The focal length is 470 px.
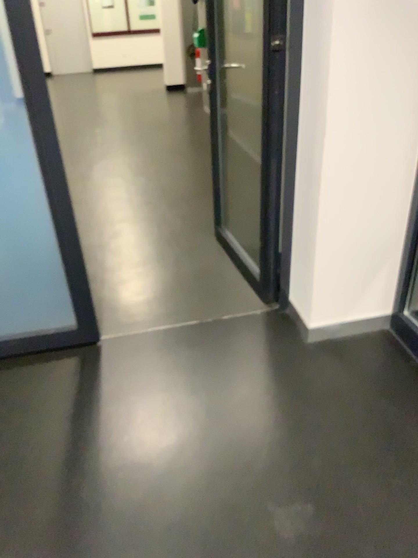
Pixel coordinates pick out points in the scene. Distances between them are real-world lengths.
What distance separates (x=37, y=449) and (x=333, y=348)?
4.20 feet

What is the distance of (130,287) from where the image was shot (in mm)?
2641

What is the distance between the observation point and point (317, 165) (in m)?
1.78

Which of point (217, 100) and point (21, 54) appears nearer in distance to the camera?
point (21, 54)

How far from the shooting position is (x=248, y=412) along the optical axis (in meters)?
1.80

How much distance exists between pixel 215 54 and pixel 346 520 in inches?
92.7

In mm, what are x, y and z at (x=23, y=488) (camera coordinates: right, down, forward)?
(-612, 715, 1562)

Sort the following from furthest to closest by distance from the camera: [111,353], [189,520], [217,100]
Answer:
[217,100] → [111,353] → [189,520]

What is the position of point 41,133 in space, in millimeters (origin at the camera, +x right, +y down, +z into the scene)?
(-622, -521, 1753)

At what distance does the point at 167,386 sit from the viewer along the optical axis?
6.41 ft

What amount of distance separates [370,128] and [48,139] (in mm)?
1208

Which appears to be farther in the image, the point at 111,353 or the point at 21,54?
the point at 111,353

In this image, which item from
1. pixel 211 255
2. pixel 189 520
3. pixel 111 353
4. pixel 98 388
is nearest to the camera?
pixel 189 520

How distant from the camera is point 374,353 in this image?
2.06m

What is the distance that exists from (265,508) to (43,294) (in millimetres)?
1453

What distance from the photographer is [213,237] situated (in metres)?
3.17

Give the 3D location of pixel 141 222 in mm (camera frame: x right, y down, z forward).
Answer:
(-490, -372, 3461)

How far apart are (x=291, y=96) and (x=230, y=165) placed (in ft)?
7.57

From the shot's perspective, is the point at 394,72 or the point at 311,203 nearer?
the point at 394,72

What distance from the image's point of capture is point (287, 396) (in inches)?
73.2

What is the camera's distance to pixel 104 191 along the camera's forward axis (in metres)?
4.09

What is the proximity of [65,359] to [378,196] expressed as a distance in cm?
152

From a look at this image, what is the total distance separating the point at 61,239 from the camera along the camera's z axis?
6.47 ft
